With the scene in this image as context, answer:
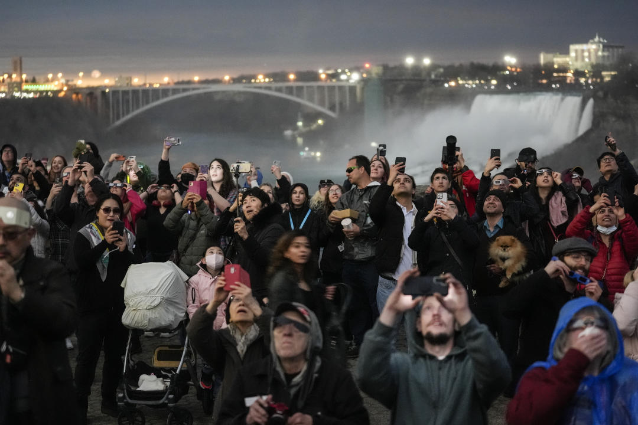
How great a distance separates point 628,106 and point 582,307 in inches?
972

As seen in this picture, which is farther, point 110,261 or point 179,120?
point 179,120

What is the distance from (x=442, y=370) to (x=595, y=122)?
2563 centimetres

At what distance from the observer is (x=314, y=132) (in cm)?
4975

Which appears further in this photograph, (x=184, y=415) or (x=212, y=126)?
(x=212, y=126)

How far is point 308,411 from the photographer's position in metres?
3.40

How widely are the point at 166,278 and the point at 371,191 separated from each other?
2.02 meters

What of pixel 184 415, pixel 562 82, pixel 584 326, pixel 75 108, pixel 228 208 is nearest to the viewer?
pixel 584 326

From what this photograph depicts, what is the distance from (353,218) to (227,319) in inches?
98.7

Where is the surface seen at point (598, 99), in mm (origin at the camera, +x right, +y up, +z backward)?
(8818, 3574, -27062)

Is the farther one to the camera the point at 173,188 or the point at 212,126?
the point at 212,126

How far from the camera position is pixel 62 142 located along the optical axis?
47.8m

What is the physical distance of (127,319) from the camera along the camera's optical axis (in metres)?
6.16

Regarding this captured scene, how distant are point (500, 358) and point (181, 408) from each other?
11.0 ft

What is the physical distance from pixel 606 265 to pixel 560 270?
1.95 m

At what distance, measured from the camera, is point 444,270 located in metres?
6.48

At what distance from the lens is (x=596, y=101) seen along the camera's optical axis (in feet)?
88.7

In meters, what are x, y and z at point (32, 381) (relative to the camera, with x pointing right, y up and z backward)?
(-1.08, -0.63, -3.21)

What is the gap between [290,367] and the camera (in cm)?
350

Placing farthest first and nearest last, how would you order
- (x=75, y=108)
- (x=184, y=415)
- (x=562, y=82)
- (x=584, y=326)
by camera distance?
(x=75, y=108) > (x=562, y=82) > (x=184, y=415) > (x=584, y=326)

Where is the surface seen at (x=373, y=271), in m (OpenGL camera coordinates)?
(0.47, -0.51, -7.40)

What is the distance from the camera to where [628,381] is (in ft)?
9.94

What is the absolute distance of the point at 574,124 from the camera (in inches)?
1110
